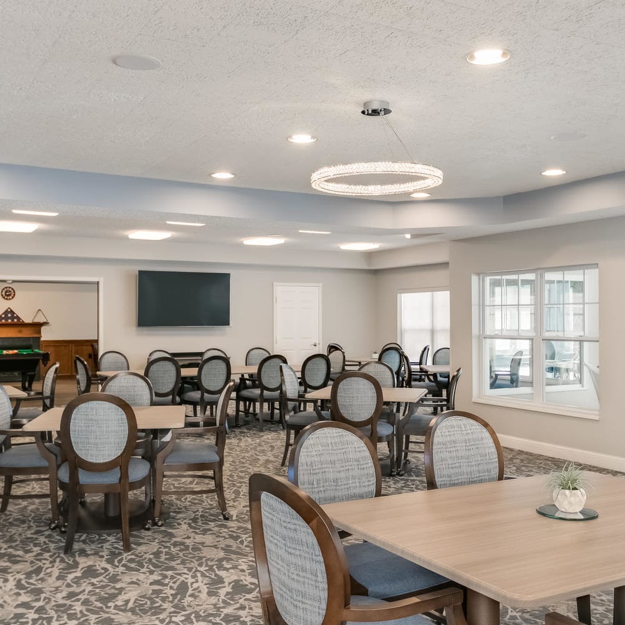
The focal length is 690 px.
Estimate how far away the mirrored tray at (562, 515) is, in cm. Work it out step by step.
Opposite edges: (536, 510), (598, 517)
Real size ≈ 22.5 cm
Size in the image = √((598 - 536)² + (517 - 510)²) = 62 px
Depth = focal length · real size / size in the image = 690 · 22.5 / 62 = 250.4 cm
